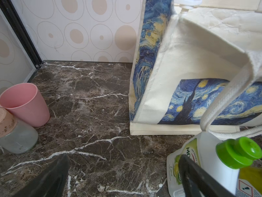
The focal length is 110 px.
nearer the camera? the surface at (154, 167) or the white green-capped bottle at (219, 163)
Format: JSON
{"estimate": "white green-capped bottle at (219, 163)"}
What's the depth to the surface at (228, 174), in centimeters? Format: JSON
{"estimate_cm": 14.7}
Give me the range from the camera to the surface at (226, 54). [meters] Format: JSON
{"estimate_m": 0.131}
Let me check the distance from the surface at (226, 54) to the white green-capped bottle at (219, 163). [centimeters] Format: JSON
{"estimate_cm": 12.7}
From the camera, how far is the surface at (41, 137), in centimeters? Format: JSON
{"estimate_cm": 29.0}
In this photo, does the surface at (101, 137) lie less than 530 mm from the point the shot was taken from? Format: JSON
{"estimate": true}
